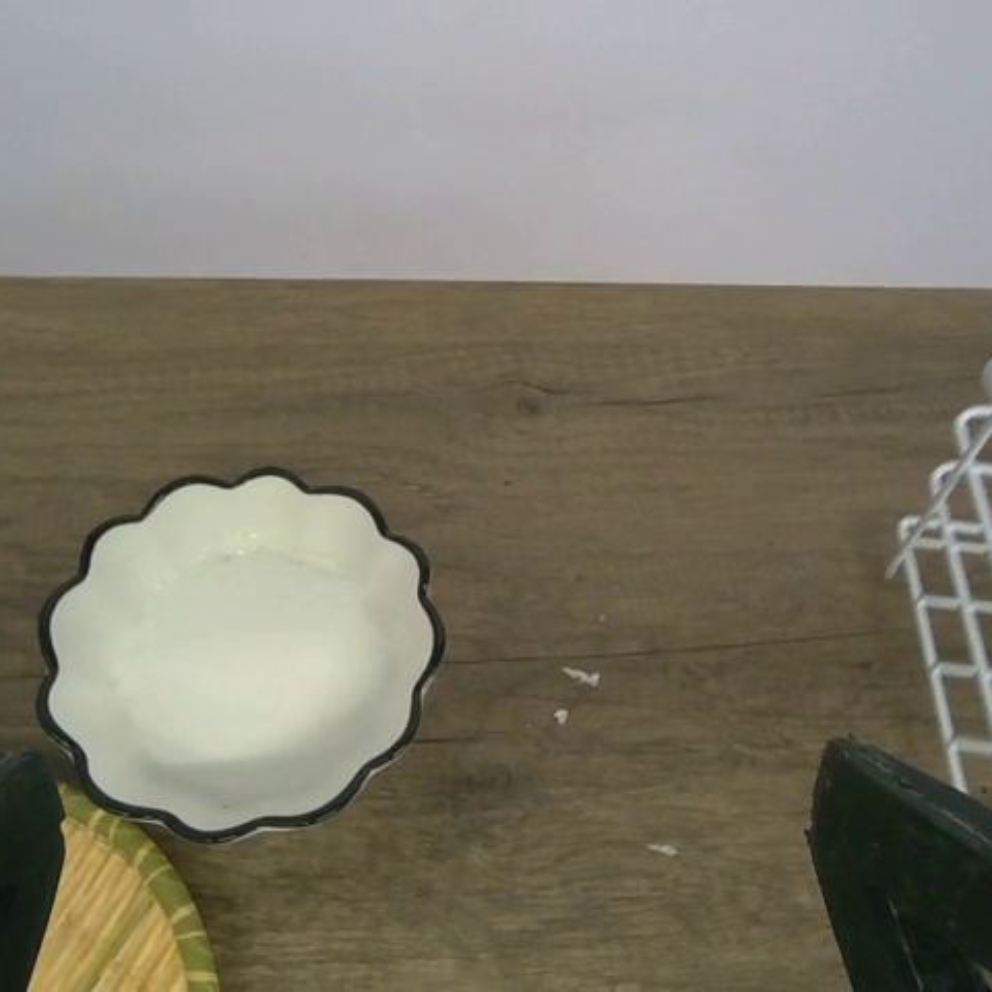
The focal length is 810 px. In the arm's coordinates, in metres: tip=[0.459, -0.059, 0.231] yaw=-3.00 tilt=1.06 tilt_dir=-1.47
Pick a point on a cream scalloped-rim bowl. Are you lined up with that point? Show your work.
Cream scalloped-rim bowl: pixel (240, 652)
Where the gripper would land, going straight down: (395, 979)
Error right in the image ≈ -0.063 m
Error up in the image ≈ 0.111 m
Image right, in the arm's axes = (cos(yaw), sin(yaw)) = (cos(-3.00), sin(-3.00)) = (-0.990, -0.141)
Image up, in the arm's axes = (-sin(yaw), cos(yaw)) = (0.141, -0.990)
Move = error right × image right + error up × image up = -0.063 × (-0.990, -0.141) + 0.111 × (0.141, -0.990) = (0.078, -0.101) m
Target = tip + move = (0.459, -0.059) + (0.078, -0.101) = (0.537, -0.160) m
Distance to move = √(0.078² + (-0.101)²) = 0.128 m
Lined up (within 0.02 m)? 0.128 ≥ 0.02, so no
